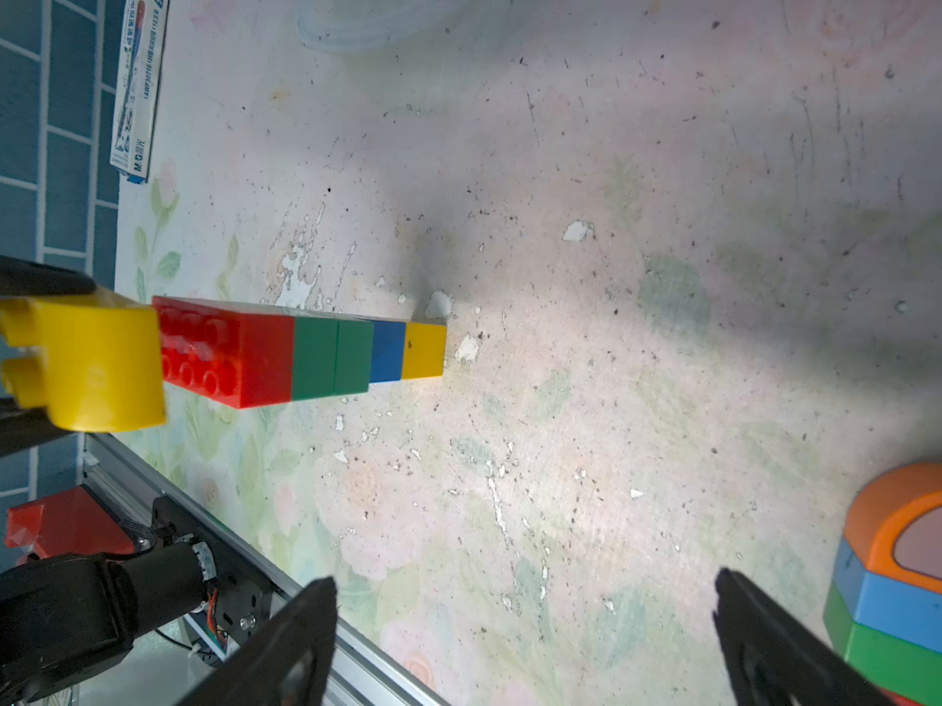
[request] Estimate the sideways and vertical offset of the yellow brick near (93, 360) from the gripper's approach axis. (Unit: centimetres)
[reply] 11.4 centimeters to the left; 4.1 centimeters up
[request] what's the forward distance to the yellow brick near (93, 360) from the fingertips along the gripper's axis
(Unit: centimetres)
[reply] 3.2 centimeters
